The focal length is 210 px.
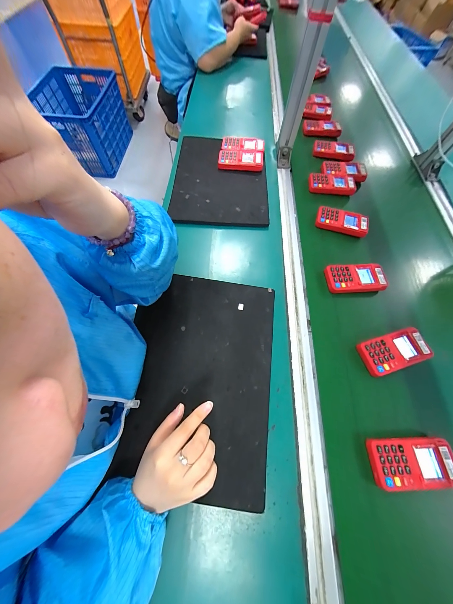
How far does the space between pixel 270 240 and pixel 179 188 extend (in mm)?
276

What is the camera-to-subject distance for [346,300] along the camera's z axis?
0.45m

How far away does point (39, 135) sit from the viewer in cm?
10.3

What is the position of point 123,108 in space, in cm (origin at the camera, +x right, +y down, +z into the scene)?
(-86.6, -162.4, 174.8)

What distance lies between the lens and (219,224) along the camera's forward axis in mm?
506

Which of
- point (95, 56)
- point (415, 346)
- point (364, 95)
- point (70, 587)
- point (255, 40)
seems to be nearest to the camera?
point (70, 587)

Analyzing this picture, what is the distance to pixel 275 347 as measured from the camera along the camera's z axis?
381 mm

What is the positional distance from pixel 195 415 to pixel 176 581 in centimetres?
20.8

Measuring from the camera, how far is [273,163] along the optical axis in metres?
0.61

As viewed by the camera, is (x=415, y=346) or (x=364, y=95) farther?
(x=364, y=95)

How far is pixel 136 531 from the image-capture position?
22.3cm

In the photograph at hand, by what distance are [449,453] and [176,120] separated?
1.60 m

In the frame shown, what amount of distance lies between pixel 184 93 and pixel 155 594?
151.9 cm

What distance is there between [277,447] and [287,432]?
27 mm

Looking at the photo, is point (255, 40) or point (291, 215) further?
point (255, 40)

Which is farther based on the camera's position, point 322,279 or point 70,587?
point 322,279

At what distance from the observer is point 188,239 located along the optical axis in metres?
0.52

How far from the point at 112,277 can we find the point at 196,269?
343 mm

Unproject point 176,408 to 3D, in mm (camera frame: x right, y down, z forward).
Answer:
(-67, 144, 283)

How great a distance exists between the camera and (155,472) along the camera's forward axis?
0.757ft

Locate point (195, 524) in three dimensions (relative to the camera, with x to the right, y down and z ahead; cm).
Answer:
(-4.1, 30.1, 28.2)

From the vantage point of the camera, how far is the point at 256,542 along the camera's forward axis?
0.919 ft

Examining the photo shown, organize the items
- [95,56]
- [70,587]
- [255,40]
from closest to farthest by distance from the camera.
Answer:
[70,587] → [255,40] → [95,56]
